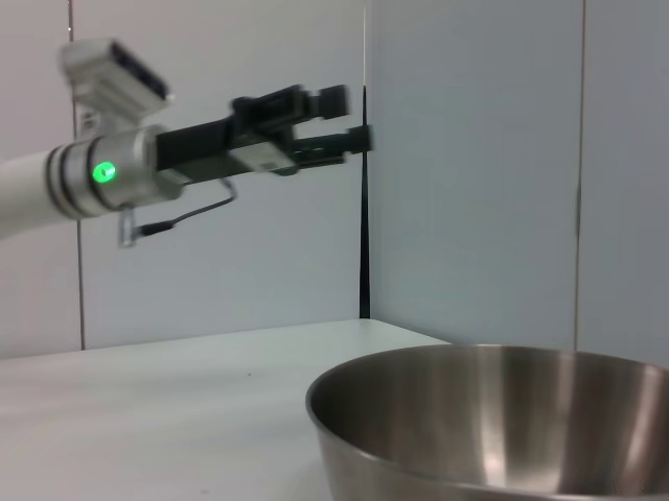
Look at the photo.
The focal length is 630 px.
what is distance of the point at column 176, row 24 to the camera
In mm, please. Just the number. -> 826
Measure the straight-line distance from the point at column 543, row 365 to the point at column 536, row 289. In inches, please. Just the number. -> 12.9
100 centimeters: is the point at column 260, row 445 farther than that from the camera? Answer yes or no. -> no
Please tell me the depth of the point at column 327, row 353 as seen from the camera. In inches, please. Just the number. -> 31.7
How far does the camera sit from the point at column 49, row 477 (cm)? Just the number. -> 44.6
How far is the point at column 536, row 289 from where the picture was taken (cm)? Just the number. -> 72.2
